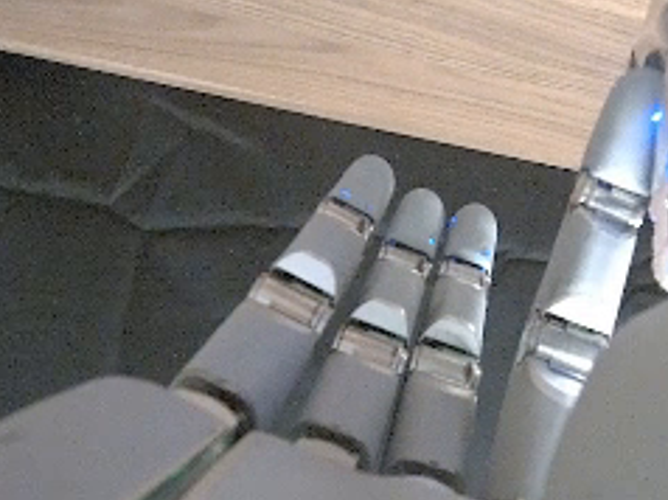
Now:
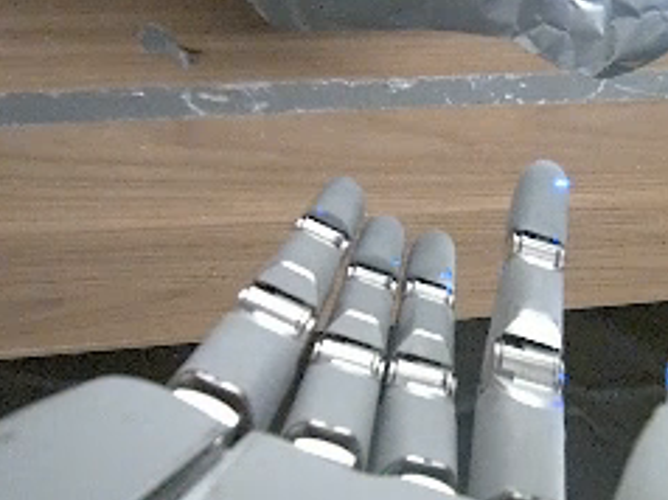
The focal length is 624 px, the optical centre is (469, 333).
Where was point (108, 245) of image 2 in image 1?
out of view
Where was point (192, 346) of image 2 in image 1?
[322, 121]
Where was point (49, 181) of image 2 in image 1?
out of view
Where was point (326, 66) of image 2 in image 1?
out of view
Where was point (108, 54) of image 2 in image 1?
out of view
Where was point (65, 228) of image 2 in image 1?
out of view
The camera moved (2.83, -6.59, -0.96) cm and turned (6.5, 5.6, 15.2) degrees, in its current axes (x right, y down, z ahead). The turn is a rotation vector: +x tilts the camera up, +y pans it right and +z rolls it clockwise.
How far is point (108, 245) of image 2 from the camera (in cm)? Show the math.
Match in image 1: out of view, so can't triangulate
Depth by eye ≈ 34.8 cm
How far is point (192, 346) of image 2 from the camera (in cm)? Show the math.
Match in image 1: (322, 121)
Lens distortion: small, but non-square pixels can throw off triangulation
Depth by eye ≈ 49.0 cm
